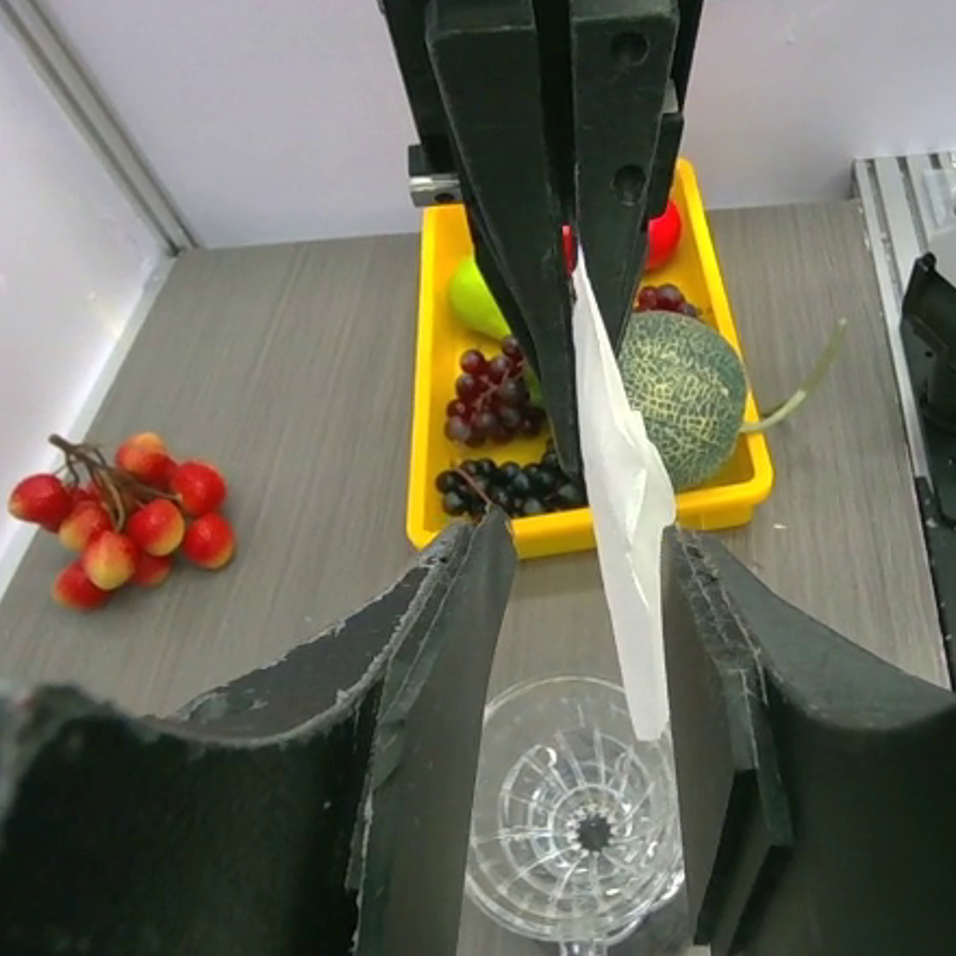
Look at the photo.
1. How far away along the pointing direction is the dripper at x=579, y=828 from the gripper fingertips?
3.8 centimetres.
2. How far must the arm move sideways so the gripper is aligned with the dripper at x=579, y=828?
0.6 centimetres left.
